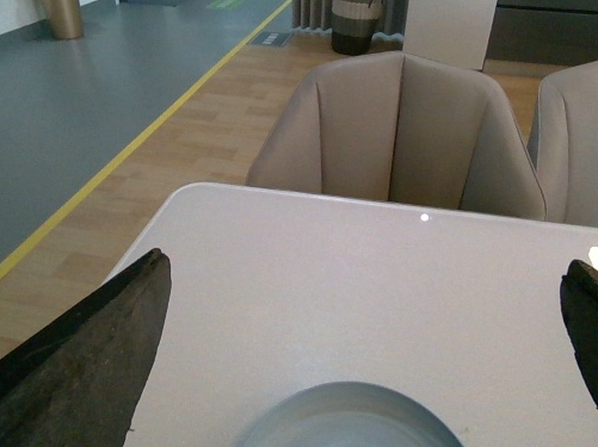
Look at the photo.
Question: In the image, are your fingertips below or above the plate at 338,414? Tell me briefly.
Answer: The fingertips appear above the plate at 338,414 in the image.

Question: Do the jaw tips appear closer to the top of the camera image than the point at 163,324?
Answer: Yes.

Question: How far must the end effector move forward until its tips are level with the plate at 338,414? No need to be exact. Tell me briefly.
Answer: To be level with the plate at 338,414, the gripper must still advance 19 cm.

